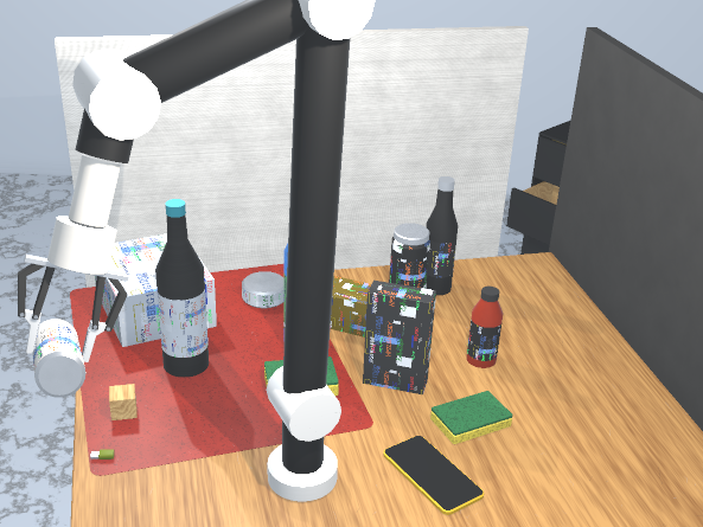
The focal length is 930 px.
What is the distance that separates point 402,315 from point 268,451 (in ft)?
0.97

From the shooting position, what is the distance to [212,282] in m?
1.62

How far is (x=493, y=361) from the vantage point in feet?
5.21

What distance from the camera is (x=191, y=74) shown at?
990 mm

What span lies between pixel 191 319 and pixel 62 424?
142.1cm

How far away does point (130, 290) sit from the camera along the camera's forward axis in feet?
5.15

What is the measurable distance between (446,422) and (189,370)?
1.422ft

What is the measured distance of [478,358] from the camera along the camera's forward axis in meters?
1.58

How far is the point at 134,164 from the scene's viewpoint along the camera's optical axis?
6.525 ft

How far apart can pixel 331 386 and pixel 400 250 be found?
13.22 inches

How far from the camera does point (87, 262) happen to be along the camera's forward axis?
3.323 feet

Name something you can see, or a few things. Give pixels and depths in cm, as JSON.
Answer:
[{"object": "sponge", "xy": [471, 417], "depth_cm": 142.6}, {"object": "jar", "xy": [409, 255], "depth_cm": 170.3}, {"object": "phone", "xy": [434, 475], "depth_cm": 133.2}, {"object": "box", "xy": [398, 336], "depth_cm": 146.9}]

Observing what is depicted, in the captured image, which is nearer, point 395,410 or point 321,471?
point 321,471

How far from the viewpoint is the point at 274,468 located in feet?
4.24

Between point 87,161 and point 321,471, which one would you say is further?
point 321,471

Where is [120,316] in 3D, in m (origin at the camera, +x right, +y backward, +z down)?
(-0.392, -1.566, 0.091)

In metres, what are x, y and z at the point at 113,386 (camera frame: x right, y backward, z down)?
(-0.371, -1.437, 0.192)
